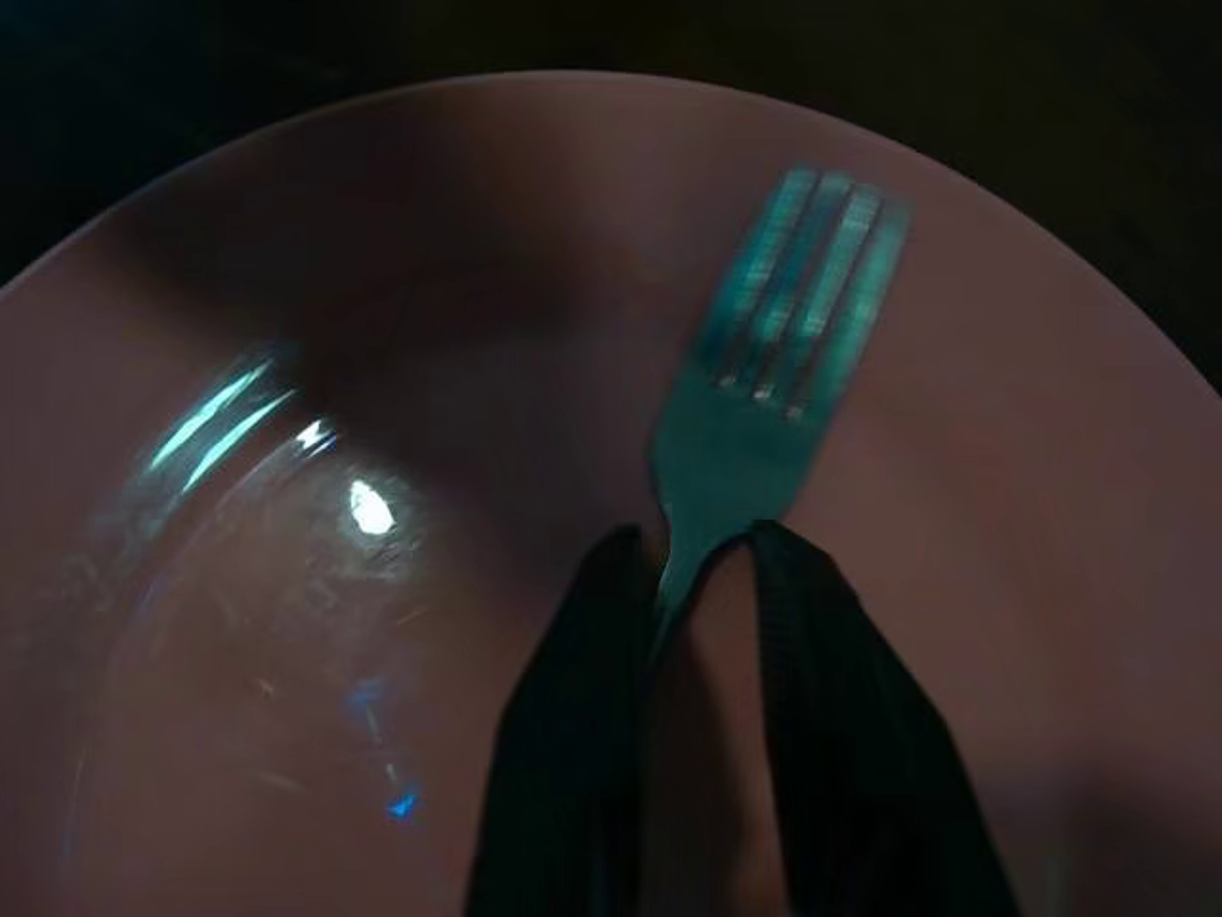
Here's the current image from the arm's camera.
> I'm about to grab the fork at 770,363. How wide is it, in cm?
2.3 cm
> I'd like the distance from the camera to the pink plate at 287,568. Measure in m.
0.105 m
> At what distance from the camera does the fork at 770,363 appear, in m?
0.112 m
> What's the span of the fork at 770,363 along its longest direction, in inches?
2.7 in
